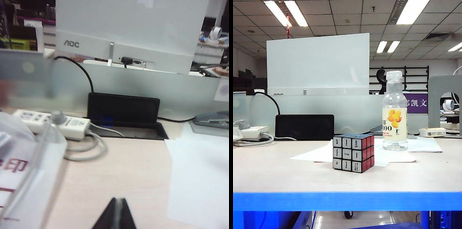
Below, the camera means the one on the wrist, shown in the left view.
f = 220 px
Question: Compared with the jaws, is the plastic bag at pixel [11, 176] on the left or the right? Use a full sentence.
Answer: The plastic bag at pixel [11, 176] lies to the gripper's left.

Question: Along the approach direction, how far is the plastic bag at pixel [11, 176] past the fingertips? Use a full sentence.
Answer: Moving straight along its axis, the tool tip reaches the level of the plastic bag at pixel [11, 176] after 21.2 centimeters.

